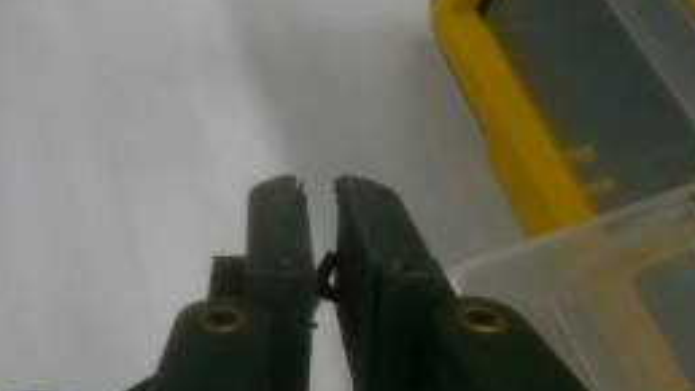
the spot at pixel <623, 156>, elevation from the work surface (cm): 4.8
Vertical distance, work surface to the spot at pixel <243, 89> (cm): 0.0
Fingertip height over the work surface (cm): 11.6
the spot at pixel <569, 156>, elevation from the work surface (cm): 2.8
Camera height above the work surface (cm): 21.9
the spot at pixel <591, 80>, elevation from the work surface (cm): 5.4
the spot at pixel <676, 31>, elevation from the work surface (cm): 9.9
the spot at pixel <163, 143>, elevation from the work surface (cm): 0.0
